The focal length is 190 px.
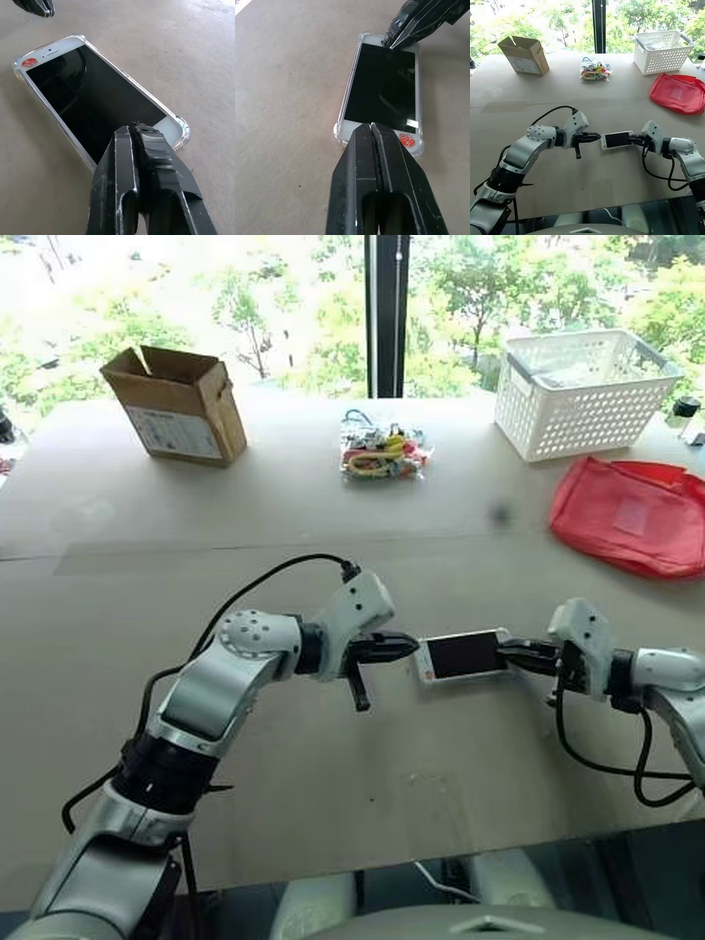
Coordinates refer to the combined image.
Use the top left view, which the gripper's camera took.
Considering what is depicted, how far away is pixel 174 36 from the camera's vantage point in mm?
181

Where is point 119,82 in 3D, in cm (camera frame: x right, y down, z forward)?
(0.1, -2.5, 13.7)

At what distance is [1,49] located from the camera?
160 mm

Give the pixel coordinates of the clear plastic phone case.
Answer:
(180, 128)

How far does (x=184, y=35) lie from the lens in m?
0.183

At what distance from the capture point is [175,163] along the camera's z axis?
65 millimetres

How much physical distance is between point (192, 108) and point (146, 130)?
2.59 inches

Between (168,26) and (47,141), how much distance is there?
0.522 feet

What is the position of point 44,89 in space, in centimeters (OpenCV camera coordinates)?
(-5.1, -1.9, 13.2)

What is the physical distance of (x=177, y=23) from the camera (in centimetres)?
19.4

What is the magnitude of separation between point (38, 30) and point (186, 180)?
0.180 m

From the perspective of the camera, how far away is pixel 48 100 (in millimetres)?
126

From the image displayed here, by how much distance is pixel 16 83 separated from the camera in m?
0.136

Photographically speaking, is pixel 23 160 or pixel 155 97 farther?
pixel 155 97

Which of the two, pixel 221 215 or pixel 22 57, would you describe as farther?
pixel 22 57

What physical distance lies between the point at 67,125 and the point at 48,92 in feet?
0.102

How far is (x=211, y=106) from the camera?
0.136m

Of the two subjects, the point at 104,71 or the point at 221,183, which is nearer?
the point at 221,183
